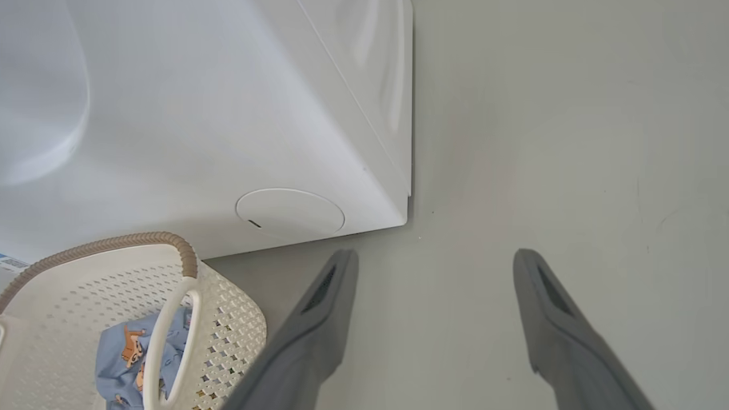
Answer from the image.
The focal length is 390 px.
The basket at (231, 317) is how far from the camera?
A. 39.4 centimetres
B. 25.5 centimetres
A.
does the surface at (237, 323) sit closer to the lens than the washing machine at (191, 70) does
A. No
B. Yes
A.
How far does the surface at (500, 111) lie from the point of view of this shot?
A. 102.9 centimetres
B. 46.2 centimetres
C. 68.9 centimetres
B.
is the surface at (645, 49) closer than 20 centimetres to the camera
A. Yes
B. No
B.
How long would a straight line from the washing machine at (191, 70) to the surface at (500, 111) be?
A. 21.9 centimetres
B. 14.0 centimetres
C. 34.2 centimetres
C.
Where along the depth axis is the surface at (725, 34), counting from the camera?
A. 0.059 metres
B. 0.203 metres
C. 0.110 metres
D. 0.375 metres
D.
